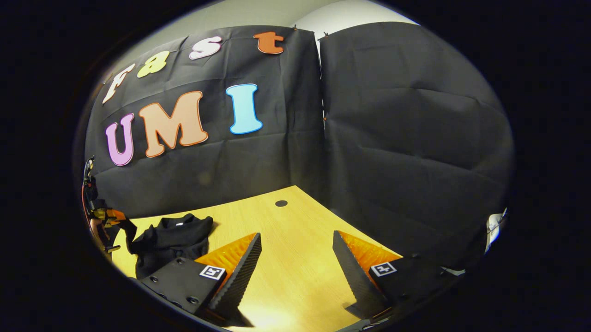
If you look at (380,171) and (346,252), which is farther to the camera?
(380,171)

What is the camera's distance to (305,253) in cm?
34.1

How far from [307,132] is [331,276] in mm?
790

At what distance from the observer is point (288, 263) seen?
31.3 centimetres

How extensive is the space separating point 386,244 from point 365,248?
34.50 inches

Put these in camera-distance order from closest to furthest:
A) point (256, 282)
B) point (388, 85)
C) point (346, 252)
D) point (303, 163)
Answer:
point (346, 252) < point (256, 282) < point (388, 85) < point (303, 163)

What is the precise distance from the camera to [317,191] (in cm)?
97.1

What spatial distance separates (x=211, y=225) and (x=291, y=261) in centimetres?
33.3

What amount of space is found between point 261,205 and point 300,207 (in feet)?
0.563

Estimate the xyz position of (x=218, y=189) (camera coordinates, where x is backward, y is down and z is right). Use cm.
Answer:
(-69.5, 5.2, -36.5)

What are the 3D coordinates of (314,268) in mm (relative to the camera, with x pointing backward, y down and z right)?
(-291, 228, 53)

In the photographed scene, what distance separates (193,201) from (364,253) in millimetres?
792

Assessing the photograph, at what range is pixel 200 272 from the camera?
0.061m

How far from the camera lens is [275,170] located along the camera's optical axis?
0.791 meters

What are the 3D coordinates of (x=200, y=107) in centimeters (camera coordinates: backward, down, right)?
(-54.7, -39.4, -43.1)

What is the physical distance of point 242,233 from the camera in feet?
1.437

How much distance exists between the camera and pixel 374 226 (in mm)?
775

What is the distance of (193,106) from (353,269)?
32.28 inches

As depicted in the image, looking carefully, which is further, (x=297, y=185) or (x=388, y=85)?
(x=297, y=185)

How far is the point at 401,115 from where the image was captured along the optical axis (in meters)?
0.495

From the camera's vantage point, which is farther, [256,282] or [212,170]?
[212,170]

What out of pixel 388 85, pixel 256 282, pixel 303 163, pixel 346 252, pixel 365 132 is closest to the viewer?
pixel 346 252

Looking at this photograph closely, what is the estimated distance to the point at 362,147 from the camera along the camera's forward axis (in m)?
0.742
